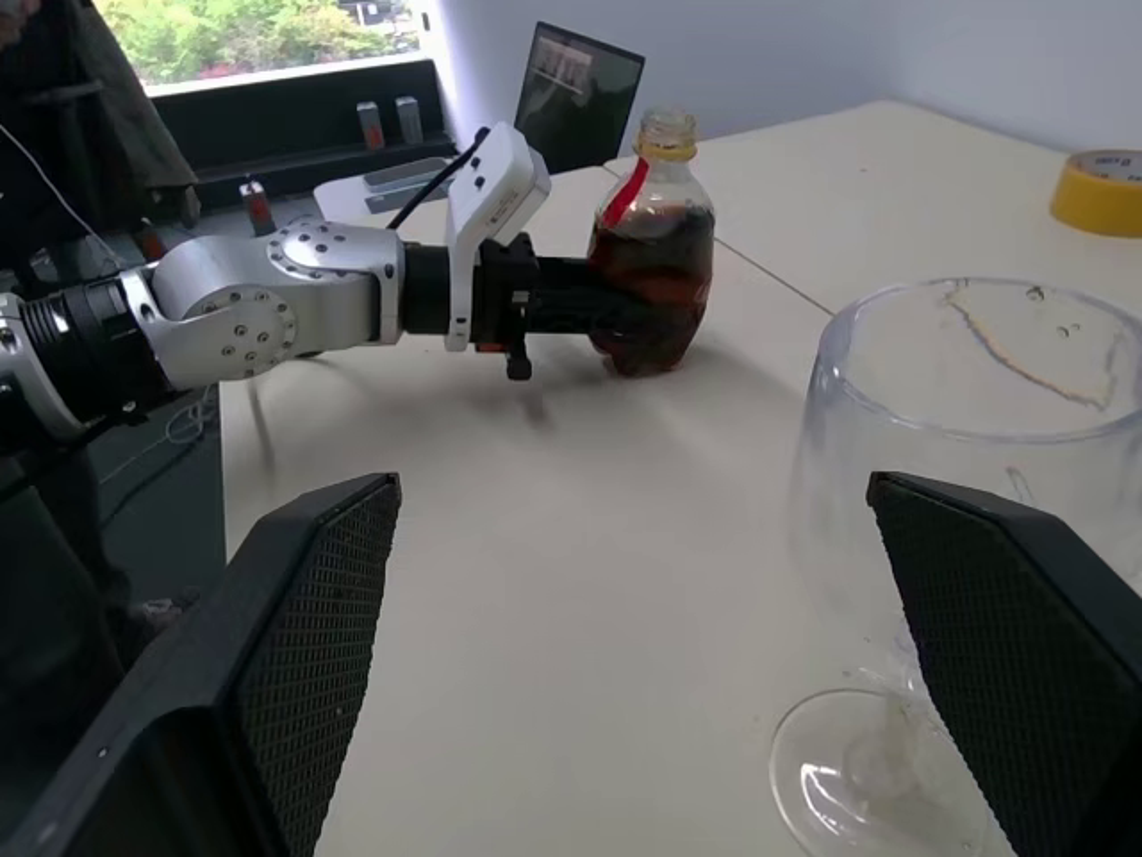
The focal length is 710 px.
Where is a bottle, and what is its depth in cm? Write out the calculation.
Pixel: (652, 240)
Edge pixels: (644, 373), (658, 109)
Span in pixels = √((658 - 644)² + (373 - 109)²) = 264 px
Real span ≈ 15.2 cm
Depth = focal length · real span / span in pixels = 710 · 15.2 / 264 = 40.9 cm
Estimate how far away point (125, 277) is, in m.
0.341
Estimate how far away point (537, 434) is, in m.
0.412
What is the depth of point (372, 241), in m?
0.379
